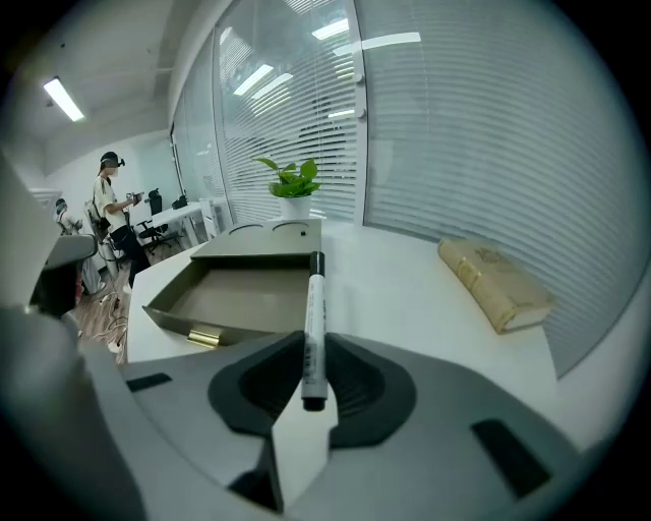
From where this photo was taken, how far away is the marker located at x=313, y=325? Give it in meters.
It's roughly 0.114 m from the lens.
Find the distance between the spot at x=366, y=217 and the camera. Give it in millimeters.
The spot at x=366, y=217 sits about 472 mm away.
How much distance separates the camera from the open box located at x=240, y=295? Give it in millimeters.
About 215 mm.
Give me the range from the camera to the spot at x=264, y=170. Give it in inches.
I'd say 26.7 in.
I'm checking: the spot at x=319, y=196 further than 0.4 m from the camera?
yes
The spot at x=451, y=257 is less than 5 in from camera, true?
no
